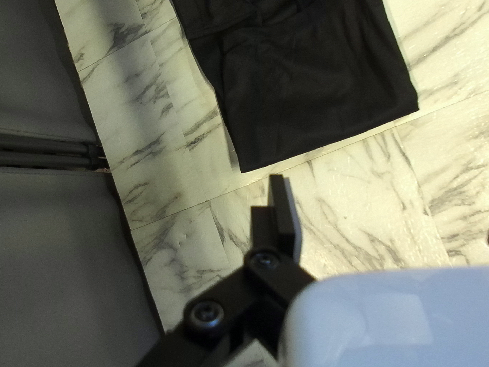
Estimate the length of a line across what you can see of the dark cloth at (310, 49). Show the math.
True span ≈ 26.9 cm
Edge pixels: (213, 86), (387, 20)
Span in the image = √((387 - 213)² + (86 - 20)²) = 186 px
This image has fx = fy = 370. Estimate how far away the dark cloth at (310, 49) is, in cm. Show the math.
Depth = focal length · true span / span in the image = 370 · 26.9 / 186 = 53.5 cm
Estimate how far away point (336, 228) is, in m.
0.547
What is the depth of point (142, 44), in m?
0.637
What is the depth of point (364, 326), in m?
0.066
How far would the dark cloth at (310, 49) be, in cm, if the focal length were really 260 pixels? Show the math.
Depth = focal length · true span / span in the image = 260 · 26.9 / 186 = 37.6 cm
